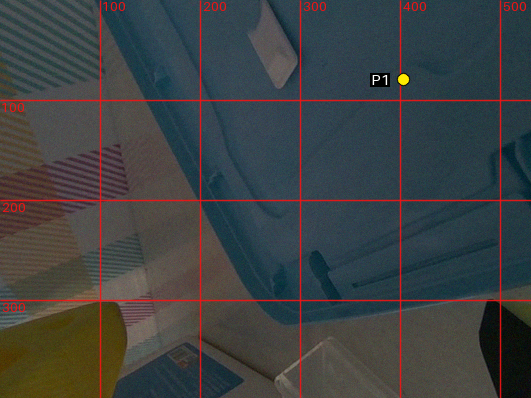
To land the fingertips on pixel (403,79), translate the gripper 2.7 centimeters to the right, 4.8 centimeters up and 3.8 centimeters forward.
